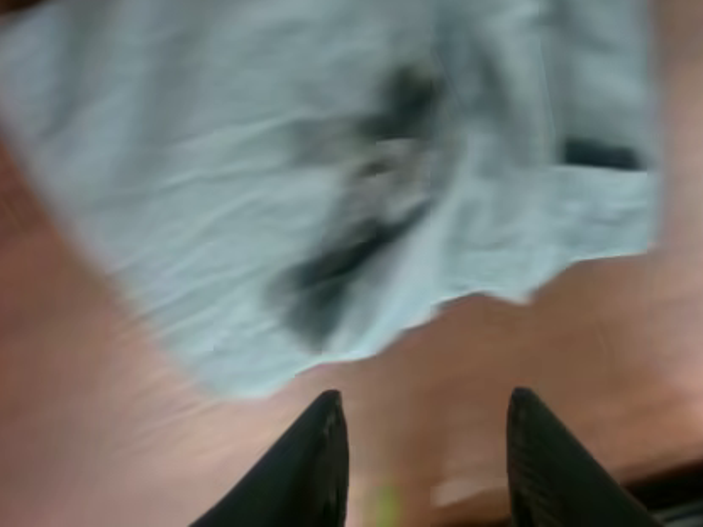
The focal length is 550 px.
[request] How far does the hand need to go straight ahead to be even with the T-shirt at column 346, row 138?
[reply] 0.120 metres.
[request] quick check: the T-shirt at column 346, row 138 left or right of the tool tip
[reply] Left.
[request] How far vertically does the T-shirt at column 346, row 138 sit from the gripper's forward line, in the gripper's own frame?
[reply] 0.013 metres up.
